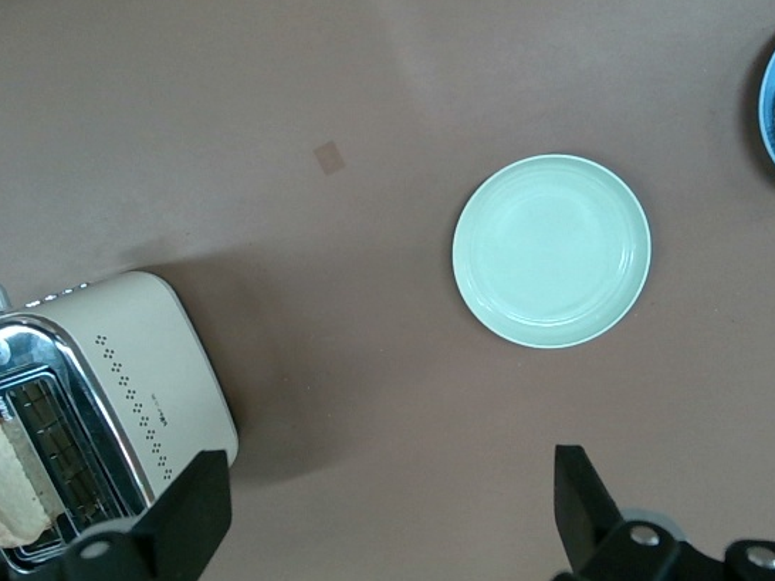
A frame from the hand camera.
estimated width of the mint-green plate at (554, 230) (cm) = 20.0
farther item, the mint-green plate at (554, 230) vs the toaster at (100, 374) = mint-green plate
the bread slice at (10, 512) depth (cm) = 42.1
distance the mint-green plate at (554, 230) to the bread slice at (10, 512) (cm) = 52.3
